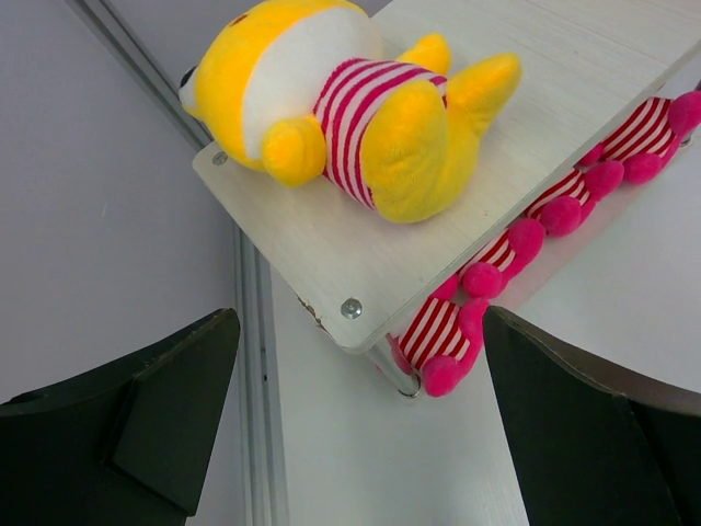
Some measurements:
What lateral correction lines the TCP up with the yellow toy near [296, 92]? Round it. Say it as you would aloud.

Left: three centimetres

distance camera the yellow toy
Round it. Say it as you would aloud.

Twenty-two centimetres

